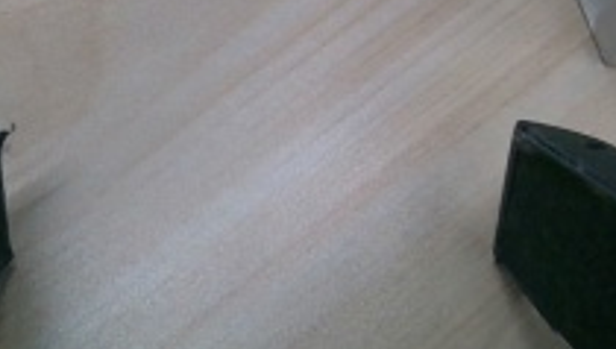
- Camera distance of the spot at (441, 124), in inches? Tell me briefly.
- From the lens, the spot at (441, 124) is about 4.8 inches away.
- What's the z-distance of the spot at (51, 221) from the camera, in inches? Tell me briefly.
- In camera coordinates, the spot at (51, 221) has a depth of 4.0 inches.
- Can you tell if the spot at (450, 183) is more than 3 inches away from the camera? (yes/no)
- Yes.
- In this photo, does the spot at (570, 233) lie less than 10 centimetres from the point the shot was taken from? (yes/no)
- Yes.
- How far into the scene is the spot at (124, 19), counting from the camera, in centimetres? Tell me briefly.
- The spot at (124, 19) sits 12.0 centimetres from the camera.
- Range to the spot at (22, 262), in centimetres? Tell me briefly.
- Seen from the camera, the spot at (22, 262) lies at a depth of 9.8 centimetres.
